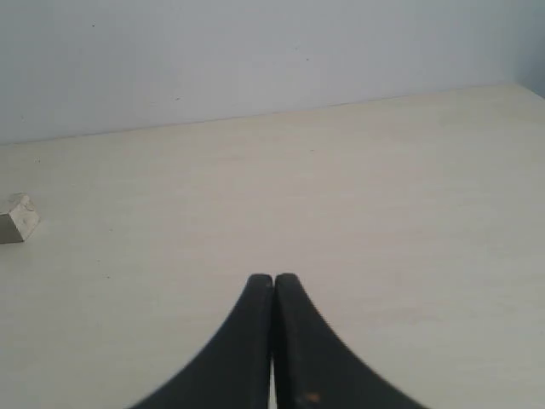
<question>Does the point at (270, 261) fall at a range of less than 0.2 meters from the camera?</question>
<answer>No</answer>
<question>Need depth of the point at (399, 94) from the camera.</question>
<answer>It's about 0.669 meters away.</answer>
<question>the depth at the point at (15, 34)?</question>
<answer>The depth is 0.577 meters.</answer>
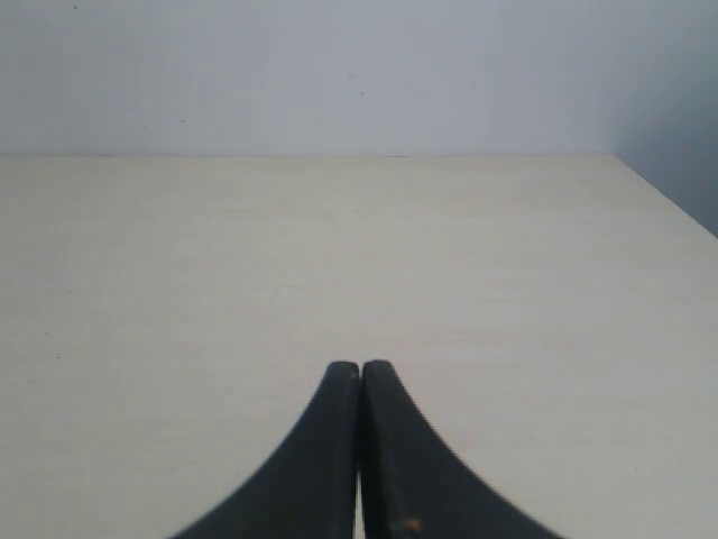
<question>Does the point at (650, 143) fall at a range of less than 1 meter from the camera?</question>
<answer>Yes</answer>
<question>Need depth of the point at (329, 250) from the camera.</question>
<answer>It's about 0.493 meters away.</answer>
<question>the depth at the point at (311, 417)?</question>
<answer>The depth is 0.091 meters.</answer>
